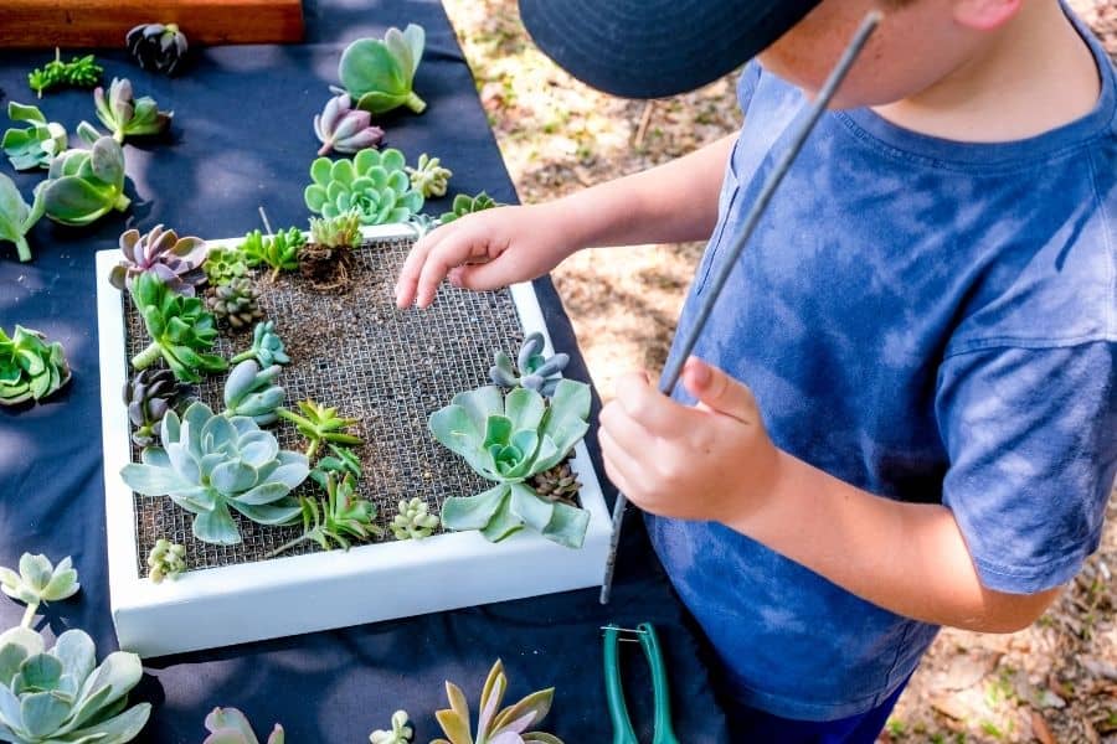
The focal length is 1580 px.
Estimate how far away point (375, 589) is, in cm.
109.5
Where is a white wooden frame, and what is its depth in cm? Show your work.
Location: (331, 571)
Endpoints: (108, 522), (603, 571)
Span in pixels = √((603 - 108)² + (571 - 522)²) = 497 px
Physical span ≈ 34.4 cm
Distance from the camera = focal length · physical span / span in pixels = 1580 · 34.4 / 497 = 109.4 cm
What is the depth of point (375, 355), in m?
1.210
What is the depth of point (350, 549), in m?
1.090
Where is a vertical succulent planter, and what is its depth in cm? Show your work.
Location: (395, 468)
Endpoints: (112, 568), (547, 349)
Span in pixels = √((547 - 112)² + (568 - 349)²) = 487 px
Physical span ≈ 35.1 cm
Distance from the camera = focal length · physical span / span in pixels = 1580 · 35.1 / 487 = 113.9 cm
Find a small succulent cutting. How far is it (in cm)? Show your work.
Location: (220, 473)
Endpoints: (125, 465), (294, 487)
Span in pixels = √((294 - 125)² + (487 - 465)²) = 170 px
Physical span ≈ 11.6 cm
Distance from the camera = focal length · physical span / span in pixels = 1580 · 11.6 / 170 = 107.8 cm
